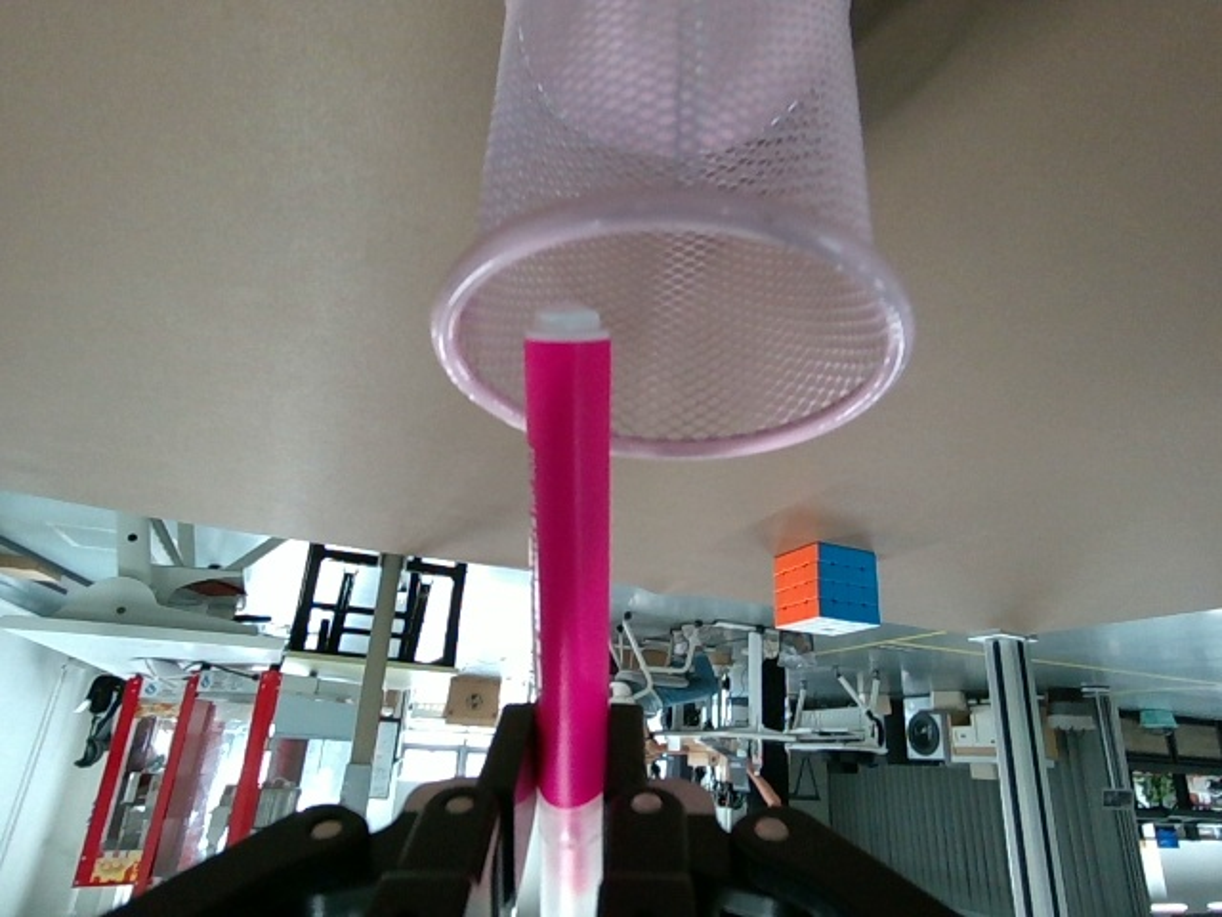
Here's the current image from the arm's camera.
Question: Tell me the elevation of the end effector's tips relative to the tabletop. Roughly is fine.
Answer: About 162 mm.

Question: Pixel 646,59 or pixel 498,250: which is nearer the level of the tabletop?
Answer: Pixel 646,59.

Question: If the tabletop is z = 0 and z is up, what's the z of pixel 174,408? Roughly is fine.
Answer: About 0 mm.

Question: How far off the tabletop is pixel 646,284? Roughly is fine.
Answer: About 54 mm.

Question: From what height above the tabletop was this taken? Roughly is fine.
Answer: About 165 mm.

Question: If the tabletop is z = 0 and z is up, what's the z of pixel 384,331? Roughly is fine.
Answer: About 0 mm.

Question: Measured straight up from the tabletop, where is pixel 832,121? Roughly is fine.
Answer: About 68 mm.

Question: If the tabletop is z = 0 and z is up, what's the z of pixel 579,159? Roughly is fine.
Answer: About 80 mm.

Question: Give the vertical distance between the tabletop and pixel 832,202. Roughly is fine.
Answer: About 85 mm.

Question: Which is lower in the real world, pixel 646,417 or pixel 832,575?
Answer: Pixel 832,575.

